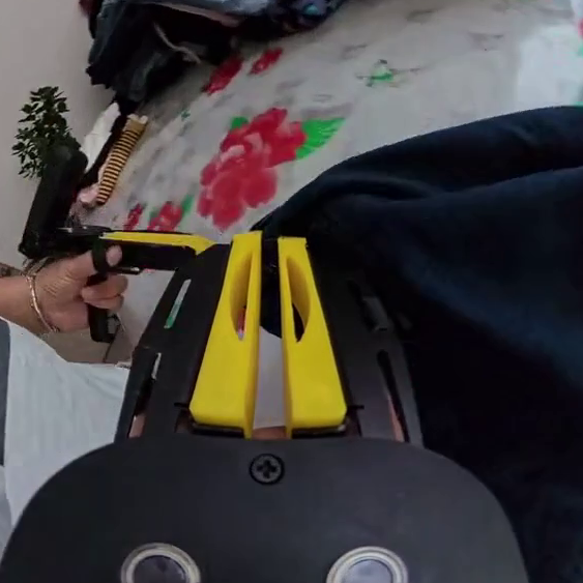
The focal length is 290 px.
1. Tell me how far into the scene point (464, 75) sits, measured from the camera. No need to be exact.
25 centimeters
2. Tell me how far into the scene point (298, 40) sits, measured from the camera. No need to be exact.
46 centimeters
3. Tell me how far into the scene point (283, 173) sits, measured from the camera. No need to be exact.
37 centimeters
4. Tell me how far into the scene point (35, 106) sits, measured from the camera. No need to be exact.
87 centimeters
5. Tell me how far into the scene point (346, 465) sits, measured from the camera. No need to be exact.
5 centimeters
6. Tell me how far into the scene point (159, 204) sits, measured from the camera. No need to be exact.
58 centimeters
